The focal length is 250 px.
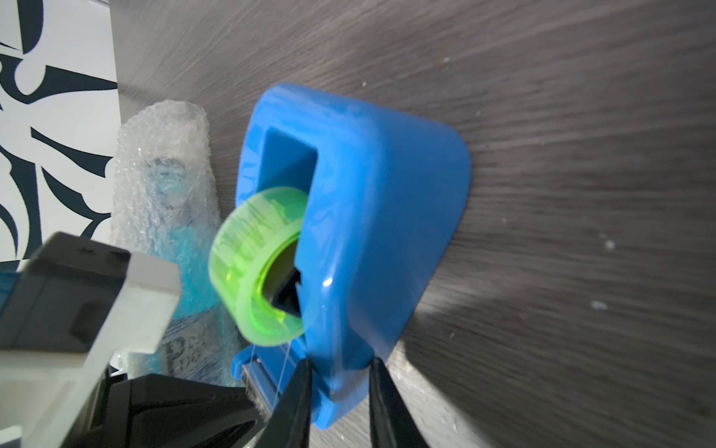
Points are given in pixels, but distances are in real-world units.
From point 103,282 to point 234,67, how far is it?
0.508 ft

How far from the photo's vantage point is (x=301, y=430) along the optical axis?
65mm

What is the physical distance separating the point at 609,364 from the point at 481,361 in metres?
0.031

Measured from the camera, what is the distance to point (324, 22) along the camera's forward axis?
0.116 meters

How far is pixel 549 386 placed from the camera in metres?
0.072

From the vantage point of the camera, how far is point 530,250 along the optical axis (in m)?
0.072

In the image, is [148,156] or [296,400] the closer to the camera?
[296,400]

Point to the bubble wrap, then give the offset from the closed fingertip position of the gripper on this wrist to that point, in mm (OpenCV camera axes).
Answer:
(163, 155), offset (-132, -98, 86)

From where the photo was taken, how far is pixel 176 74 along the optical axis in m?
0.265

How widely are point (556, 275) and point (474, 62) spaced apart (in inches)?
2.46

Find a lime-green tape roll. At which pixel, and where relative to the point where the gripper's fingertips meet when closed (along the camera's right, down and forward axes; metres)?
(255, 268), offset (-0.026, -0.040, -0.025)

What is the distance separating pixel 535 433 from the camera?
0.075m

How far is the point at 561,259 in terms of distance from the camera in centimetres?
6.7

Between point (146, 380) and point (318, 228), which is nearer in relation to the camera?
point (318, 228)

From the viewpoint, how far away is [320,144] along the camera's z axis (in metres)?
0.060

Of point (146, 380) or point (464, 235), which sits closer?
point (464, 235)

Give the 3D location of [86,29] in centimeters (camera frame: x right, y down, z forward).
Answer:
(-50.3, -35.5, 48.4)

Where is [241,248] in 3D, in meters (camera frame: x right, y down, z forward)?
(-0.030, 0.006, 0.073)

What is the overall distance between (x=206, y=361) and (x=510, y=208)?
199 millimetres
